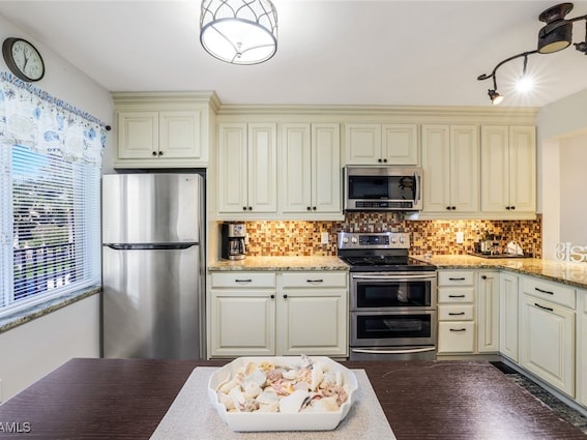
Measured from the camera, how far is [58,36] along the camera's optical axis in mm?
1745

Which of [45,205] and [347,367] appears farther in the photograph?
[45,205]

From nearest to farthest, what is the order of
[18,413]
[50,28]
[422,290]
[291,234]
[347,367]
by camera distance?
[18,413] < [347,367] < [50,28] < [422,290] < [291,234]

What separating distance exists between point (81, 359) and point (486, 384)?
138cm

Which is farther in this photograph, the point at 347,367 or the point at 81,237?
the point at 81,237

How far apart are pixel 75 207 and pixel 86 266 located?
47cm

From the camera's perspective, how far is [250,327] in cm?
253

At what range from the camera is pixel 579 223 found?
12.1 ft

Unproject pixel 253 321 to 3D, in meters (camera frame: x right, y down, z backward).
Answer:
(-0.35, 0.87, -2.53)

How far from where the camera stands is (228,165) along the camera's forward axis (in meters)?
2.80

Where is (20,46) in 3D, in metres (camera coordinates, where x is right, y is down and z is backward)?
(-1.54, -0.98, -1.65)

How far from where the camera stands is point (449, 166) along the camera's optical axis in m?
2.90

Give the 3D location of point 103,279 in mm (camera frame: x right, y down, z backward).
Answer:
(-1515, 468, -2340)

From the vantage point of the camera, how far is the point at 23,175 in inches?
67.9

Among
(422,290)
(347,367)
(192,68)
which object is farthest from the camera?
(422,290)

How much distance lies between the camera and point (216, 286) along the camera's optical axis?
252cm

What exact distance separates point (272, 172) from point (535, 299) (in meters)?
2.37

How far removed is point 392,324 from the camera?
2.54 m

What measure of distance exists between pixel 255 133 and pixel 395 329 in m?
2.17

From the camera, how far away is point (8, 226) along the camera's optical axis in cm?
163

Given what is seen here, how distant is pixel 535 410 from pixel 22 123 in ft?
8.33

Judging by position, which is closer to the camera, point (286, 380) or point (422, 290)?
point (286, 380)

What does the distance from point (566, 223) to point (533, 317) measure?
2356 millimetres
